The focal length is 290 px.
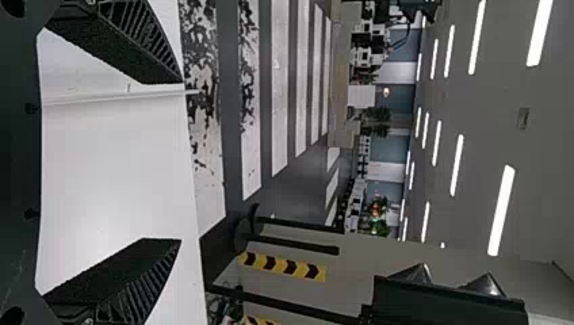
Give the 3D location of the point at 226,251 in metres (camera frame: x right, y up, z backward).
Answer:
(-0.503, -0.752, -2.446)

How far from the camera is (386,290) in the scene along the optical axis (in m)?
1.60

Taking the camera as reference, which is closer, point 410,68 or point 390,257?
point 390,257

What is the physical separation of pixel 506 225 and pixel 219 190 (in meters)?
3.41

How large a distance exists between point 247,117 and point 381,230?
383.66 inches

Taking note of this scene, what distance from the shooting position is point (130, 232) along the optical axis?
1.597 feet

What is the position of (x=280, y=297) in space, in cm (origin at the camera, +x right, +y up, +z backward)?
(-5.6, -122.9, -263.8)

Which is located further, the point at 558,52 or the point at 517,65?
the point at 517,65

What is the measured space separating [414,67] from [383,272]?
1350.3cm

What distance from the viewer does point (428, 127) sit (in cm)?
962.4

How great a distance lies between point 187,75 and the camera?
5.799 feet

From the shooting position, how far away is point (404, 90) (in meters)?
14.07

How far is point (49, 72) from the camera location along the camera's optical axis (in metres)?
0.35

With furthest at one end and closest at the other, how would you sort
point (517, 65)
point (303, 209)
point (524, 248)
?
point (303, 209)
point (517, 65)
point (524, 248)

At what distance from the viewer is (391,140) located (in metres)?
14.61

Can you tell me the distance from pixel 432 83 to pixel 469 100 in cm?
458.2

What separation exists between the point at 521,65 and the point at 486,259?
2430 mm

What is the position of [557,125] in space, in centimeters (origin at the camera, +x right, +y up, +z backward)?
(250.9, 33.4, -270.4)

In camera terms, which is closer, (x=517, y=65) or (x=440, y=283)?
(x=440, y=283)

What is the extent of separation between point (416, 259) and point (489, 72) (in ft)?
11.67

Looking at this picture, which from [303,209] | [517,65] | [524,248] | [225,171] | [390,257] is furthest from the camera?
[303,209]

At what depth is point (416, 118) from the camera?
12896 mm

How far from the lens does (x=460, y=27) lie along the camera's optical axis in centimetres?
652.9
